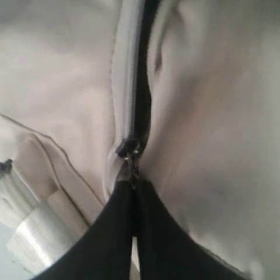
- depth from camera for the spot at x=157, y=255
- 7.0 centimeters
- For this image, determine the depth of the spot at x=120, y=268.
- 6.6 centimeters
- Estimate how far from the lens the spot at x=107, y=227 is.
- 8.3 centimeters
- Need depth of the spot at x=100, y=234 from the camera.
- 8.0 centimeters
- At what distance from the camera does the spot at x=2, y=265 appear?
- 32.1 centimeters
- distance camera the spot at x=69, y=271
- 6.2 centimeters
